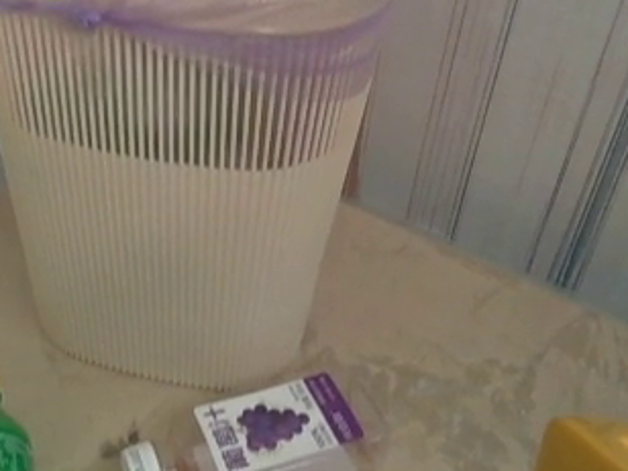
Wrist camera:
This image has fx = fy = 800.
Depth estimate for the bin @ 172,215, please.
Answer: 44.1 cm.
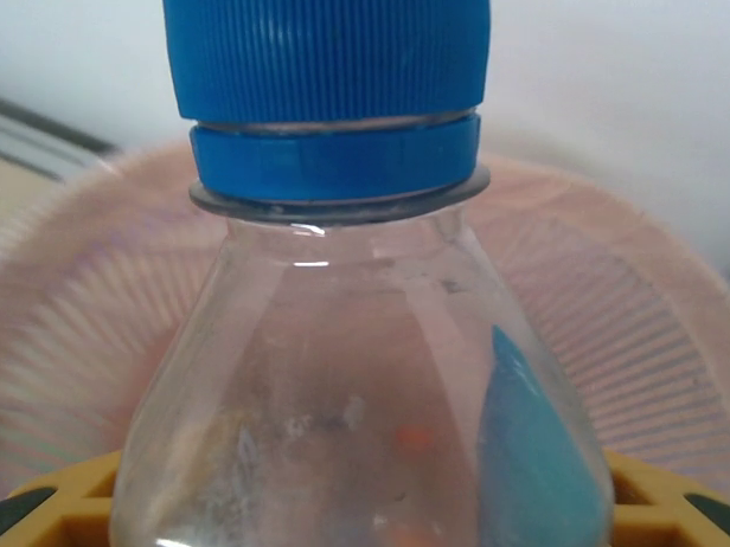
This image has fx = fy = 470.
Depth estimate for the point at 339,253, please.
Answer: 7.2 cm.
